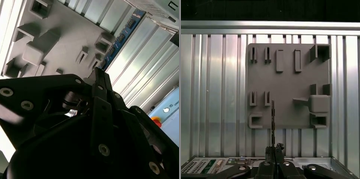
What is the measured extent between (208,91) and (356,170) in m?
0.431

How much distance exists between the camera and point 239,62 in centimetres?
38.1

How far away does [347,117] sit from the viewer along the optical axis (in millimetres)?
389

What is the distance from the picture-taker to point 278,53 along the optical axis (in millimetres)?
372

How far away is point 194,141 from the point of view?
365mm

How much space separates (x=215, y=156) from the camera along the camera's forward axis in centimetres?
36.5

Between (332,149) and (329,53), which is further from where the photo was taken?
(332,149)

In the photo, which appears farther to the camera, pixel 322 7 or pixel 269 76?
pixel 322 7

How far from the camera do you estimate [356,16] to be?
4.236 ft

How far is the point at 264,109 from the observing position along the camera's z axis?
1.223 feet

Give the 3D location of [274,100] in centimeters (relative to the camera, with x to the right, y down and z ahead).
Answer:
(1.0, 2.8, 37.9)

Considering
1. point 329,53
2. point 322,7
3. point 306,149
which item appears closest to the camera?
point 329,53

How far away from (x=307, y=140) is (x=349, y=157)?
119 mm

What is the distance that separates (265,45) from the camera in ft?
1.250

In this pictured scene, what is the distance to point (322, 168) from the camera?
0.109m

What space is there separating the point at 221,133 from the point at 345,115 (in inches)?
12.74

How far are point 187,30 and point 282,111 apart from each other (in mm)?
325

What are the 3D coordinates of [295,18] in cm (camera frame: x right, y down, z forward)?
(20.6, -59.4, 124.6)

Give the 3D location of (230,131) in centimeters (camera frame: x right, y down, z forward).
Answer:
(-10.2, 10.8, 37.1)

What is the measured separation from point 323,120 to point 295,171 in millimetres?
269

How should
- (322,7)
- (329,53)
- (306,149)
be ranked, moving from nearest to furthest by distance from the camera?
(329,53) < (306,149) < (322,7)

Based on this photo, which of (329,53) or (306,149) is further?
(306,149)

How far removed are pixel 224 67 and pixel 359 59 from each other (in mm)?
357
